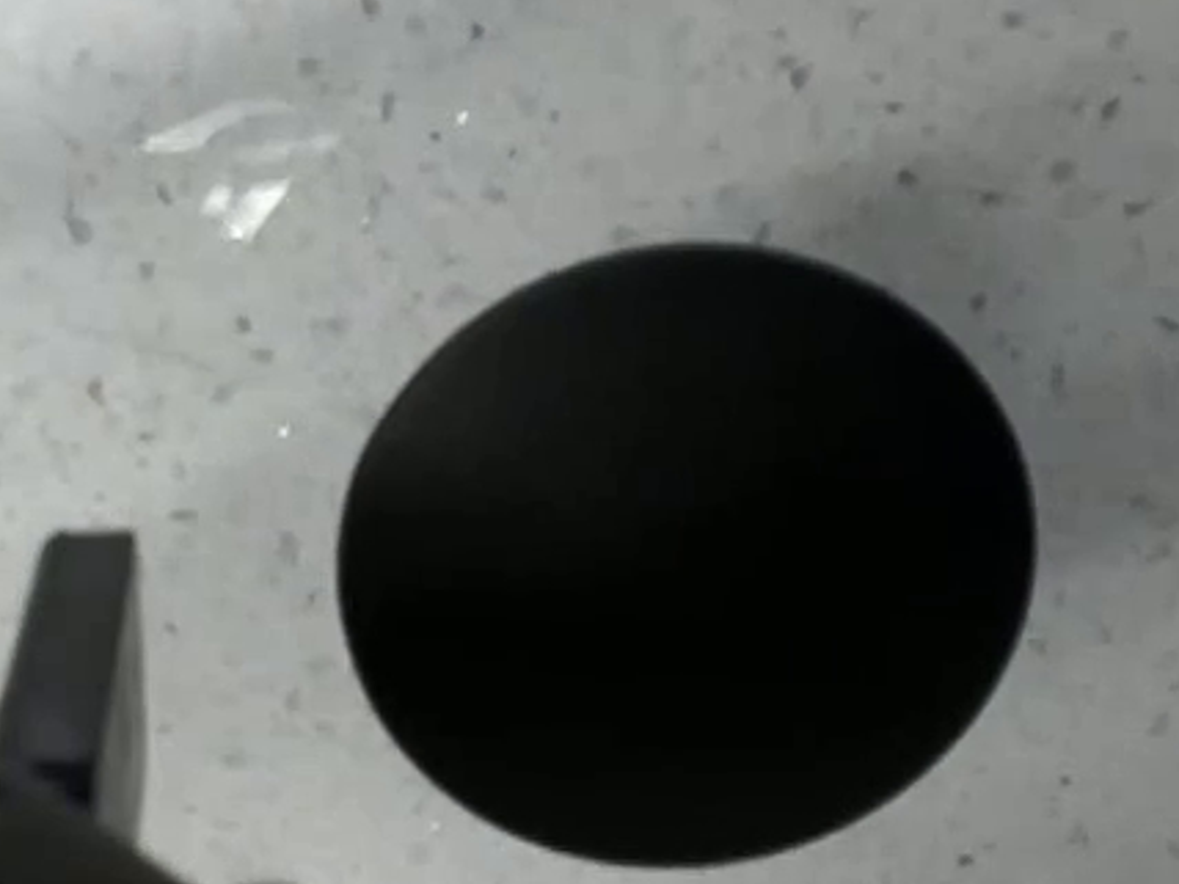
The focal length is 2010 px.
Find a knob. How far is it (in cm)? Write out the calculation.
Pixel: (690, 560)
Endpoints: (340, 538), (1033, 573)
Size in pixels = sqrt((1033 - 340)^2 + (573 - 538)^2) = 694 px
True size ≈ 5.8 cm
Depth = focal length * true size / size in pixels = 2010 * 5.8 / 694 = 16.8 cm
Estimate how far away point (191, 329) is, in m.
0.231
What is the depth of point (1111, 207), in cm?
22.4
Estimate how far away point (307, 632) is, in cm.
24.6
